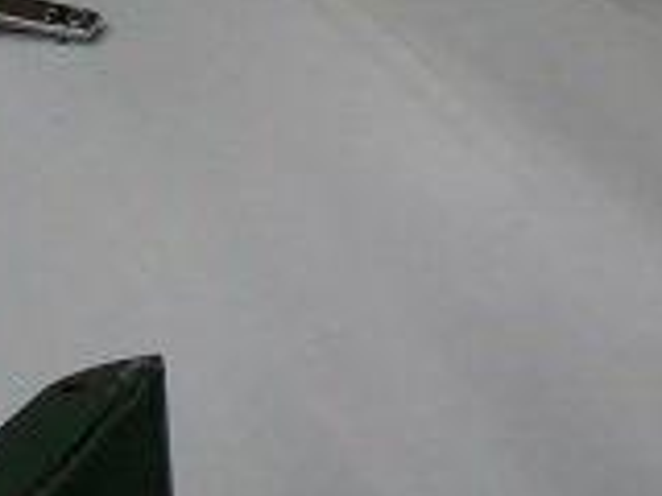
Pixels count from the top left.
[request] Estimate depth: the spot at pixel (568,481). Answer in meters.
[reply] Roughly 0.148 m.
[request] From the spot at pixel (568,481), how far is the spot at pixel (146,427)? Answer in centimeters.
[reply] About 8.6 cm, straight-line.
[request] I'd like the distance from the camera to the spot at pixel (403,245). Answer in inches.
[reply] The spot at pixel (403,245) sits about 7.5 in away.
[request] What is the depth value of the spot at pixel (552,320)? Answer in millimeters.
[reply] It's about 171 mm away.
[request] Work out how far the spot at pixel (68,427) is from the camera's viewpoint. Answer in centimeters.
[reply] Around 8.2 cm.
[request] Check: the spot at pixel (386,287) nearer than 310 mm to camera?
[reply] Yep.
